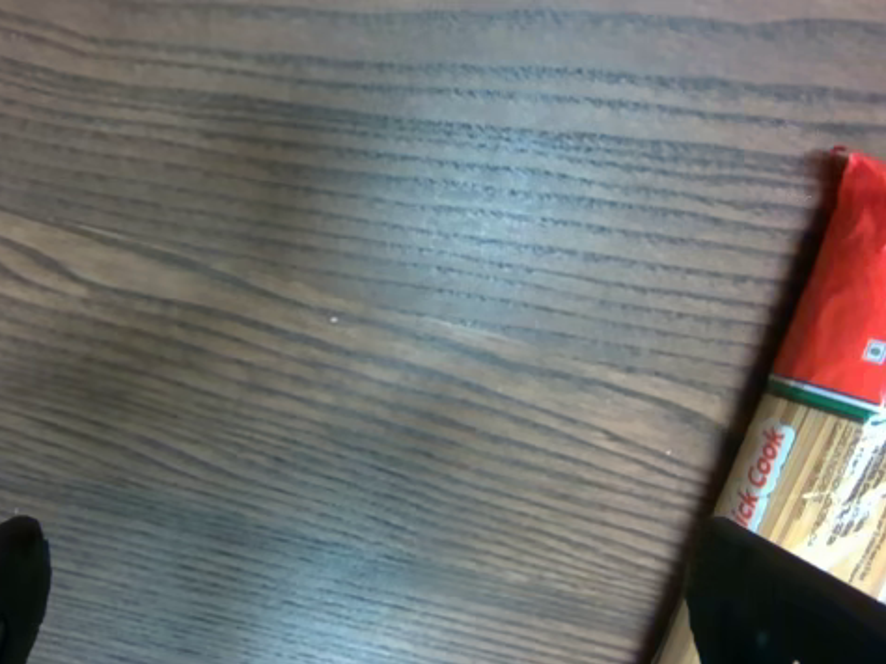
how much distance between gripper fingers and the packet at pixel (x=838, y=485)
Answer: ~0.151m
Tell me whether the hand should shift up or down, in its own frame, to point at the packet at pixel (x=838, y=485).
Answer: down
